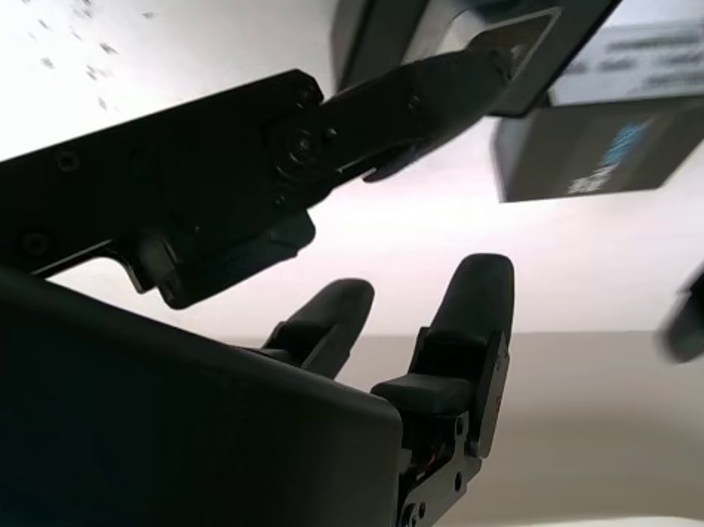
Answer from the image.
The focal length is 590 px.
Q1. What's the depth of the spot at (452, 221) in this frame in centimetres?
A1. About 43.1 cm.

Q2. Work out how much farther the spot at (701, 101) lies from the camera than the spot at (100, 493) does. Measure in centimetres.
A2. About 19.6 cm.

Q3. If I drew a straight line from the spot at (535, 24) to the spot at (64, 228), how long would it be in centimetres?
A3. About 17.2 cm.

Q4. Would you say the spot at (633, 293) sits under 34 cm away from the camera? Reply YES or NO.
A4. NO.

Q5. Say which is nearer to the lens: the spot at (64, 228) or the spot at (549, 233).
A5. The spot at (64, 228).

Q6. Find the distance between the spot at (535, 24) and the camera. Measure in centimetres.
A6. About 19.3 cm.

